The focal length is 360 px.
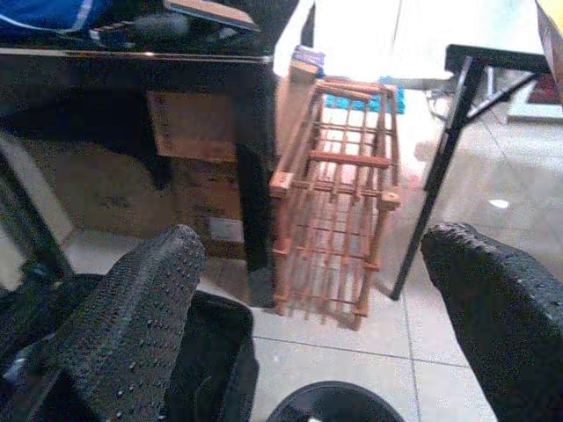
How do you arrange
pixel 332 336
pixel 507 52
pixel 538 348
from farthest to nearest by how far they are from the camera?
pixel 332 336, pixel 507 52, pixel 538 348

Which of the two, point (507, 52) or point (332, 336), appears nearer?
point (507, 52)

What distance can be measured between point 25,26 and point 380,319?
0.94 meters

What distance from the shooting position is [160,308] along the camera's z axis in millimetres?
75

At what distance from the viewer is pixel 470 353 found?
8.2 centimetres

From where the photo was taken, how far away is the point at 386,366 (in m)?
0.83

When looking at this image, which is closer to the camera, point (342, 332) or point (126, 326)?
point (126, 326)

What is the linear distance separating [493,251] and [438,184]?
0.72m

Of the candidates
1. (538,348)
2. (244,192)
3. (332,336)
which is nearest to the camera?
(538,348)

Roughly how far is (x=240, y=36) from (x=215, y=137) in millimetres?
210

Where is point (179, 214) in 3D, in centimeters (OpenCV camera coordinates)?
(-28.5, 0.9, 97.6)

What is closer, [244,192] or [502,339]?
[502,339]

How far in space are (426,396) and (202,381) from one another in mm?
483

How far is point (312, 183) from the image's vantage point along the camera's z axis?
0.66 m

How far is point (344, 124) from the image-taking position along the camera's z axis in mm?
911

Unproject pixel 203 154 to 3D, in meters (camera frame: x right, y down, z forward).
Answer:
(-0.172, -0.123, 0.771)

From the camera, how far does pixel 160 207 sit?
0.97 m

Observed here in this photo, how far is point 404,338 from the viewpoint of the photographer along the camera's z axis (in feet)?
2.87

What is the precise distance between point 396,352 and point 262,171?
1.780 feet

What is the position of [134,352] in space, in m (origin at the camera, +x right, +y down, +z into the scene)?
(-0.027, 0.025, 0.064)

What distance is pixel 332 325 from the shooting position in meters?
0.90

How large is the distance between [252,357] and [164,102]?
1.771ft

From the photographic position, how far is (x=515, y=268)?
0.226 feet
